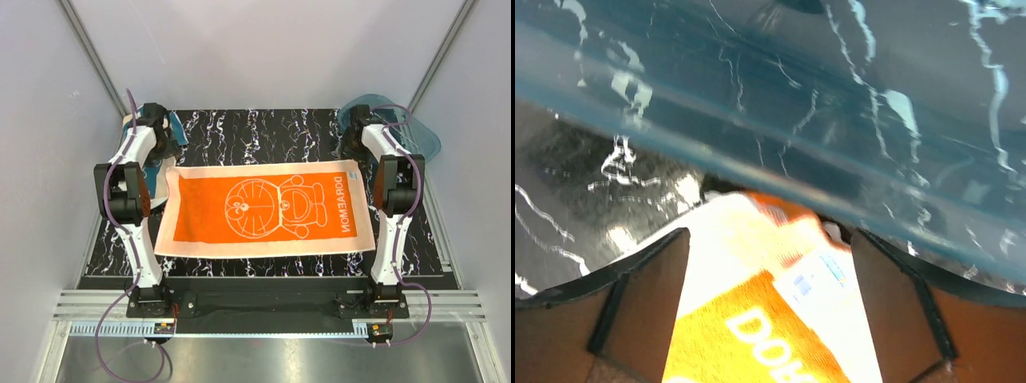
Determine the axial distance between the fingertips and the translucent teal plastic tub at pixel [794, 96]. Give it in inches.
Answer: ~2 inches
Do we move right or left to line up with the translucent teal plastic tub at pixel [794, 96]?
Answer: right
